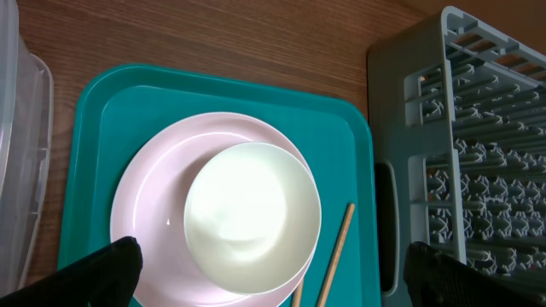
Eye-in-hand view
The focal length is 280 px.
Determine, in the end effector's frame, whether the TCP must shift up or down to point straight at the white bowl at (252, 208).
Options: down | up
down
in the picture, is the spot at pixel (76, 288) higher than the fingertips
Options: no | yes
no
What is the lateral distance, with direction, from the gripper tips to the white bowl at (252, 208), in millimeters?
20mm to the left
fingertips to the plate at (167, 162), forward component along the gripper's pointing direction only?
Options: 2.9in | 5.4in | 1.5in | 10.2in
5.4in
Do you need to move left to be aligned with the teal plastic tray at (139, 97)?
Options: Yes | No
Yes
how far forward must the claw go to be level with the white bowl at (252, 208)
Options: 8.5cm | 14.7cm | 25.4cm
14.7cm
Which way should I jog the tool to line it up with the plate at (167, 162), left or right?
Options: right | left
left
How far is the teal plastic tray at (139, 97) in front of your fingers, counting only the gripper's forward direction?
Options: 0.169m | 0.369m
0.169m
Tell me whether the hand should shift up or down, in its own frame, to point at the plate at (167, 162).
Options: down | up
down
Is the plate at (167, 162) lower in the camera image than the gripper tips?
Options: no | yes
no
